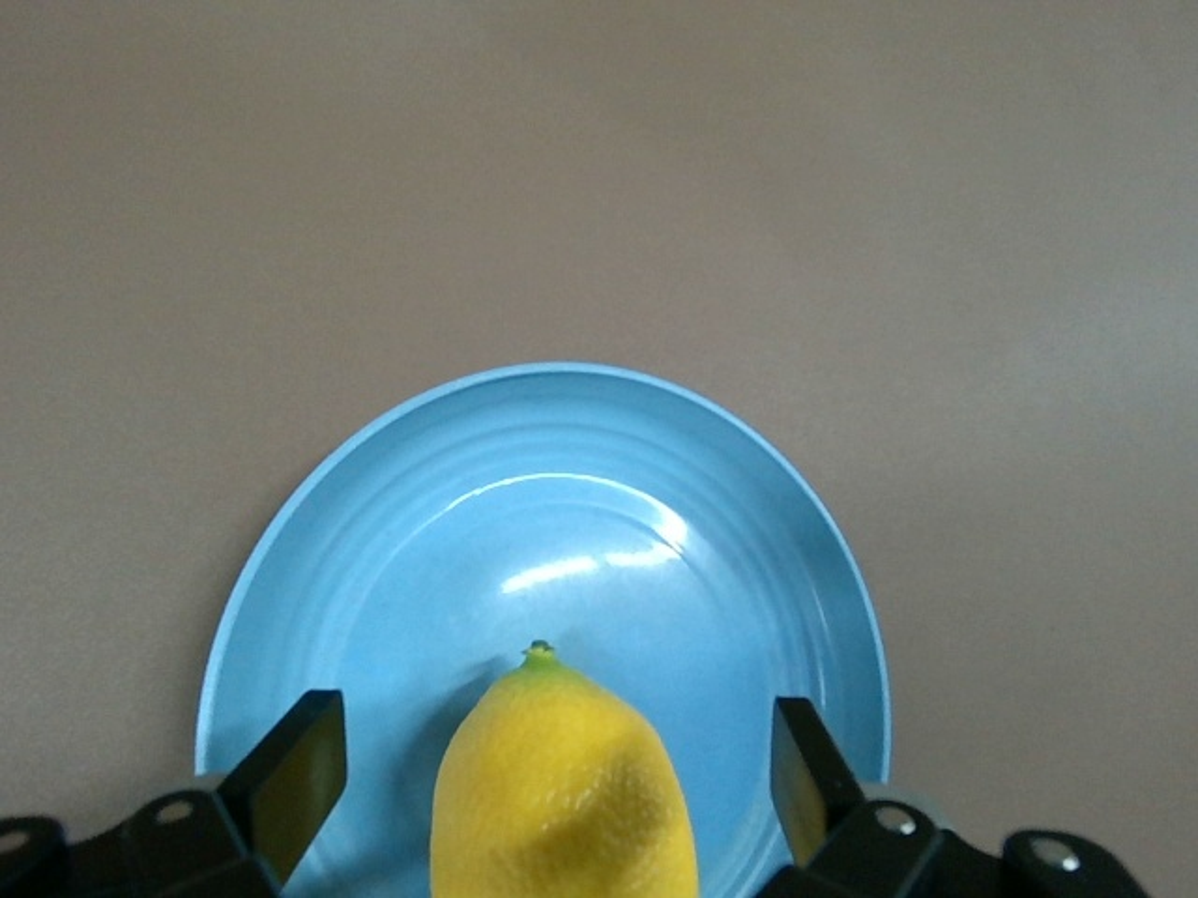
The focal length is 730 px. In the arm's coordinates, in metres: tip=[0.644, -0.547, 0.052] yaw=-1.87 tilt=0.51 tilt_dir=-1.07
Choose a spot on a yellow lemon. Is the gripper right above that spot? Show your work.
Yellow lemon: at (562, 786)
Going straight down, the gripper lands at: (559, 731)
Offset right in the picture: about -0.004 m
Offset up in the picture: about -0.010 m
Picture right, in the arm's axes = (cos(yaw), sin(yaw)) = (cos(-1.87), sin(-1.87)) = (-0.295, -0.956)
Picture up, in the arm's axes = (-sin(yaw), cos(yaw)) = (0.956, -0.295)
Move = offset right * picture right + offset up * picture up = -0.004 * (-0.295, -0.956) + (-0.010) * (0.956, -0.295) = (-0.008, 0.007) m
New position = tip + move = (0.644, -0.547) + (-0.008, 0.007) = (0.636, -0.540) m
Distance to move = sqrt((-0.008)^2 + 0.007^2) = 0.011 m
Lined up (within 0.02 m)? 0.011 < 0.02, so yes
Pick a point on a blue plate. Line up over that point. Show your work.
Blue plate: at (394, 543)
Going straight down, the gripper lands at: (559, 731)
Offset right in the picture: about -0.035 m
Offset up in the picture: about 0.049 m
Picture right, in the arm's axes = (cos(yaw), sin(yaw)) = (cos(-1.87), sin(-1.87)) = (-0.295, -0.956)
Picture up, in the arm's axes = (-sin(yaw), cos(yaw)) = (0.956, -0.295)
Move = offset right * picture right + offset up * picture up = -0.035 * (-0.295, -0.956) + 0.049 * (0.956, -0.295) = (0.057, 0.019) m
New position = tip + move = (0.644, -0.547) + (0.057, 0.019) = (0.701, -0.528) m
Distance to move = sqrt(0.057^2 + 0.019^2) = 0.060 m
Lined up before moving (within 0.02 m)? 0.060 >= 0.02, so no
